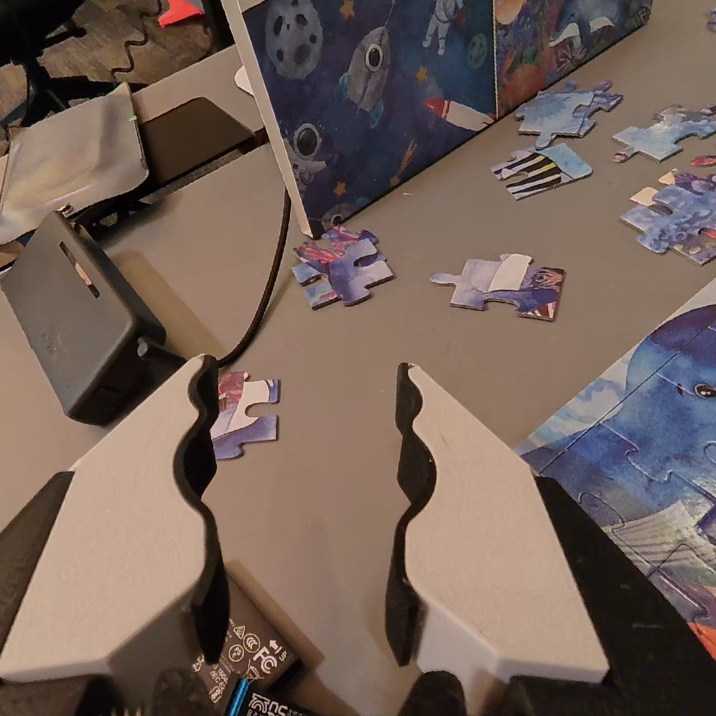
The additional distance from the camera to pixel [128, 423], beyond pixel [466, 642], is 3.7 cm.
The camera sees pixel [83, 387] at a depth of 21.7 cm.
The distance between the lens and pixel [659, 93] is 34.7 cm.
The distance from pixel [674, 384] to pixel [466, 642] is 18.9 cm.
